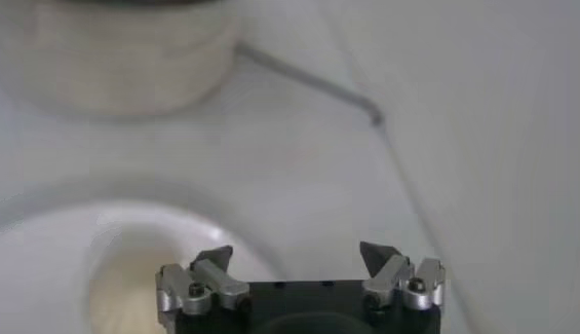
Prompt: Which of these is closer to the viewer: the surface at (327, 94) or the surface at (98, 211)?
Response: The closer one is the surface at (98, 211).

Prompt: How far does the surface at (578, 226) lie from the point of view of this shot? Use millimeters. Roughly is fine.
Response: The depth is 317 millimeters.

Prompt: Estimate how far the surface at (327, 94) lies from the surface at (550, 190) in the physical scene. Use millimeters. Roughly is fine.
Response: Straight line: 264 millimeters.

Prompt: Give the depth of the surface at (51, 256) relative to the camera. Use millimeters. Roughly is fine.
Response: About 264 millimeters from the camera.

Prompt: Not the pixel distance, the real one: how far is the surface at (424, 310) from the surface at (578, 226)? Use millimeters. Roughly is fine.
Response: Approximately 274 millimeters.

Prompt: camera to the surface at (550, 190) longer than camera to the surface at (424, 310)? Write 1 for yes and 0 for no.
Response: 1

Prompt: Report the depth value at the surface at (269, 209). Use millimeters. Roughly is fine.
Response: 365 millimeters.

